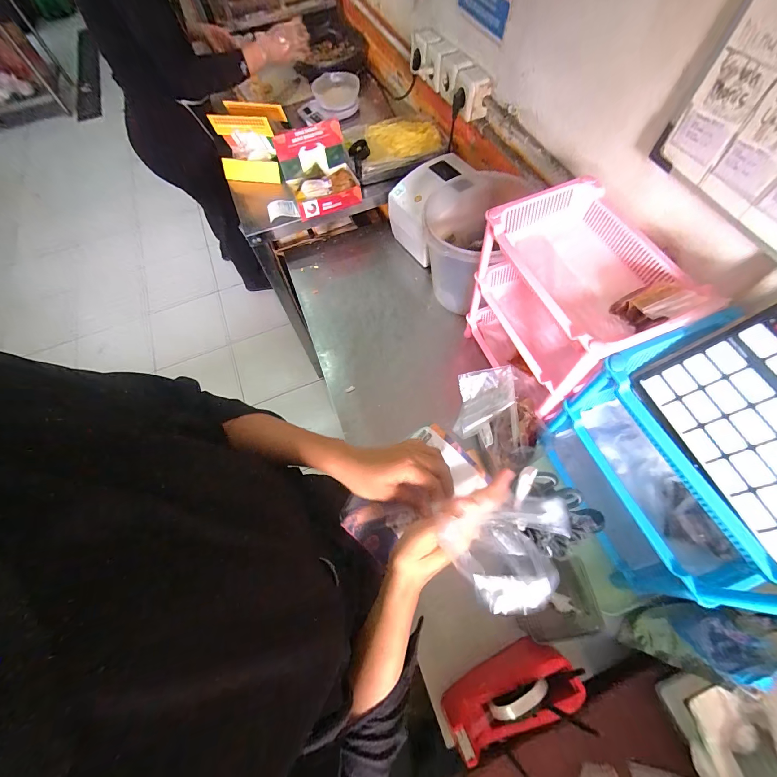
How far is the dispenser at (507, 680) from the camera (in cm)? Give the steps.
Edges: (453, 741), (584, 670)
Physical span ≈ 22.3 cm
Span in pixels = √((584 - 453)² + (741 - 670)²) = 149 px
Focal length ≈ 340 px
Depth = focal length · physical span / span in pixels = 340 · 22.3 / 149 = 50.9 cm
